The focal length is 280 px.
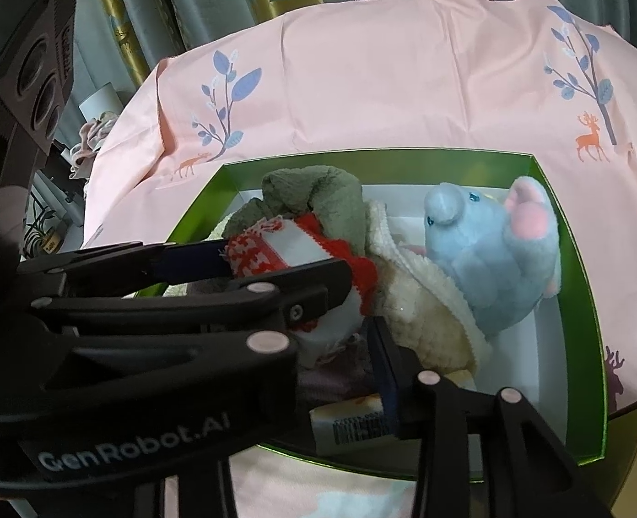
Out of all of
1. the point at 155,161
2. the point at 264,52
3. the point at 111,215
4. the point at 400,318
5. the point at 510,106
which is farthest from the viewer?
the point at 155,161

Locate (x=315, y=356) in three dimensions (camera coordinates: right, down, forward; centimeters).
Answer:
(-0.1, 3.9, 10.7)

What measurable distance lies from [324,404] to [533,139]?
362 millimetres

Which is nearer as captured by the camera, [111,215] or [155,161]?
[111,215]

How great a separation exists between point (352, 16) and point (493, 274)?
1.314 feet

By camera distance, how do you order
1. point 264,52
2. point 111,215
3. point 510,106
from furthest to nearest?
point 111,215 > point 264,52 > point 510,106

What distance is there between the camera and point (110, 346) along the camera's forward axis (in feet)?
0.119

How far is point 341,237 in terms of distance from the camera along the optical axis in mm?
124

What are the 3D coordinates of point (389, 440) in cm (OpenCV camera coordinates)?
(2.8, 7.4, 9.5)

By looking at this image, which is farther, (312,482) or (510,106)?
(510,106)

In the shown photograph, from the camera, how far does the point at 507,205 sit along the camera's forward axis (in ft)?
0.480

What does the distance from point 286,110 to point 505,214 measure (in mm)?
341

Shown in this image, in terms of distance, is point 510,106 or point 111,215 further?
point 111,215

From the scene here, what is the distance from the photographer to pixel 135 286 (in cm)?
10.1

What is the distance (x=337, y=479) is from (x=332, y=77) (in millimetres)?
430

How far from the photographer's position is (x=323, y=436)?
0.101 meters

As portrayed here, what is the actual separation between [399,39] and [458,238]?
317 millimetres

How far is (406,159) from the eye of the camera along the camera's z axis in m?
0.192

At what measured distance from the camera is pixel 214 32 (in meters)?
0.625

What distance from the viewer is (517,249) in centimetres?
11.2

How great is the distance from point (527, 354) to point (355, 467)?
0.135m

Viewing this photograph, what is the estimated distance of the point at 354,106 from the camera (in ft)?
1.111

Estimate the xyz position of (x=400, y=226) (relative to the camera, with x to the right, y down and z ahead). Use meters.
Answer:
(0.069, -0.027, 0.230)
